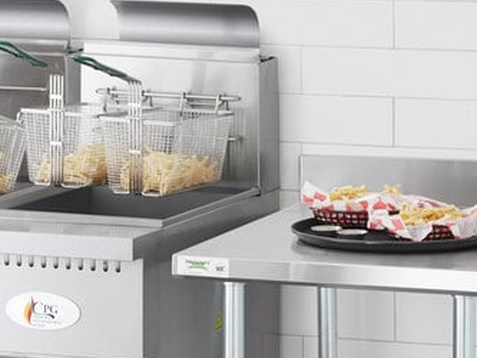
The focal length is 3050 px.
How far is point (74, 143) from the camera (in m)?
6.766
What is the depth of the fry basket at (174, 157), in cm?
665.2
